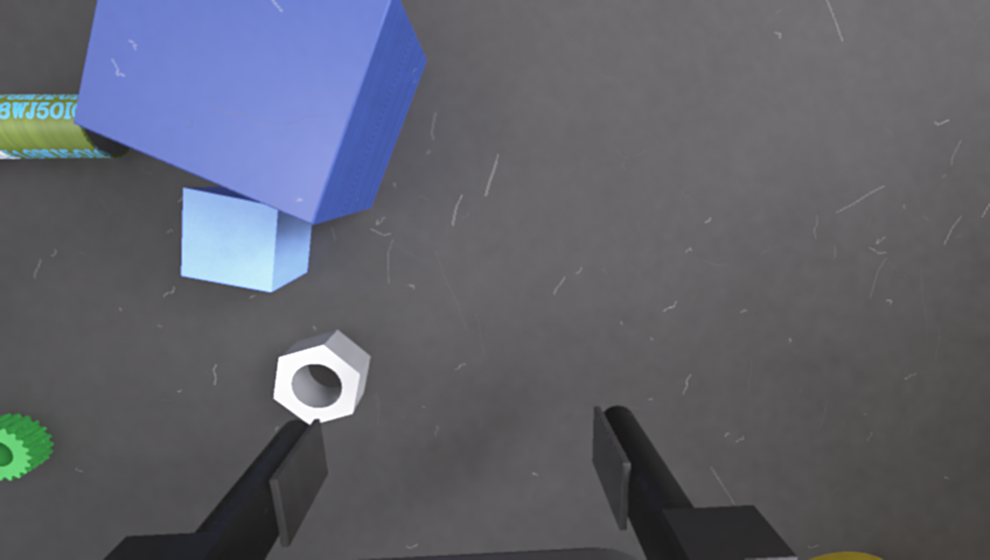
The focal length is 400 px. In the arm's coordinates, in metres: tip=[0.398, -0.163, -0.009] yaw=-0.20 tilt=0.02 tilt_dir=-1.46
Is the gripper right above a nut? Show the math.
Nut: at (314, 393)
Going straight down, the gripper lands at: (463, 382)
Error right in the picture ≈ -0.065 m
Error up in the picture ≈ 0.002 m
Picture right, in the arm's axes = (cos(yaw), sin(yaw)) = (cos(-0.20), sin(-0.20)) = (0.980, -0.199)
Picture up, in the arm's axes = (-sin(yaw), cos(yaw)) = (0.199, 0.980)
Move = error right · picture right + error up · picture up = -0.065 · (0.980, -0.199) + 0.002 · (0.199, 0.980) = (-0.063, 0.015) m
New position = tip + move = (0.398, -0.163) + (-0.063, 0.015) = (0.335, -0.148) m
Length of the move = √((-0.063)² + 0.015²) = 0.065 m
Lined up (within 0.02 m)? 0.065 ≥ 0.02, so no
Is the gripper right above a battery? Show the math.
Battery: at (49, 130)
Going straight down, the gripper lands at: (463, 382)
Error right in the picture ≈ -0.131 m
Error up in the picture ≈ 0.110 m
Picture right, in the arm's axes = (cos(yaw), sin(yaw)) = (cos(-0.20), sin(-0.20)) = (0.980, -0.199)
Picture up, in the arm's axes = (-sin(yaw), cos(yaw)) = (0.199, 0.980)
Move = error right · picture right + error up · picture up = -0.131 · (0.980, -0.199) + 0.110 · (0.199, 0.980) = (-0.106, 0.134) m
New position = tip + move = (0.398, -0.163) + (-0.106, 0.134) = (0.292, -0.029) m
Length of the move = √((-0.106)² + 0.134²) = 0.171 m
Lined up (within 0.02 m)? 0.171 ≥ 0.02, so no
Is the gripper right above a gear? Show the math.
Gear: at (22, 445)
Going straight down, the gripper lands at: (463, 382)
Error right in the picture ≈ -0.192 m
Error up in the picture ≈ -0.015 m
Picture right, in the arm's axes = (cos(yaw), sin(yaw)) = (cos(-0.20), sin(-0.20)) = (0.980, -0.199)
Picture up, in the arm's axes = (-sin(yaw), cos(yaw)) = (0.199, 0.980)
Move = error right · picture right + error up · picture up = -0.192 · (0.980, -0.199) + (-0.015) · (0.199, 0.980) = (-0.191, 0.024) m
New position = tip + move = (0.398, -0.163) + (-0.191, 0.024) = (0.207, -0.139) m
Length of the move = √((-0.191)² + 0.024²) = 0.193 m
Lined up (within 0.02 m)? 0.193 ≥ 0.02, so no
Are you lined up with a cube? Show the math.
Cube: at (241, 240)
Going straight down, the gripper lands at: (463, 382)
Error right in the picture ≈ -0.071 m
Error up in the picture ≈ 0.072 m
Picture right, in the arm's axes = (cos(yaw), sin(yaw)) = (cos(-0.20), sin(-0.20)) = (0.980, -0.199)
Picture up, in the arm's axes = (-sin(yaw), cos(yaw)) = (0.199, 0.980)
Move = error right · picture right + error up · picture up = -0.071 · (0.980, -0.199) + 0.072 · (0.199, 0.980) = (-0.055, 0.085) m
New position = tip + move = (0.398, -0.163) + (-0.055, 0.085) = (0.343, -0.078) m
Length of the move = √((-0.055)² + 0.085²) = 0.101 m
Lined up (within 0.02 m)? 0.101 ≥ 0.02, so no
